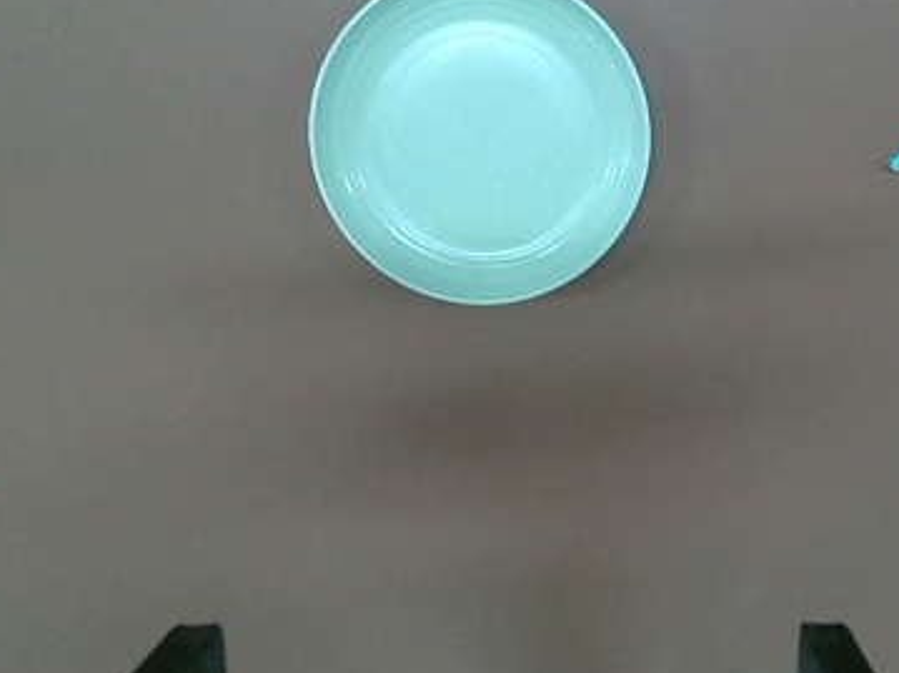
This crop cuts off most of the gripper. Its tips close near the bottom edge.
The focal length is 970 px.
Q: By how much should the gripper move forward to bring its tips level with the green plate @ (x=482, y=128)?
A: 432 mm
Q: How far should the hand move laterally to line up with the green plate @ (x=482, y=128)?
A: 47 mm left
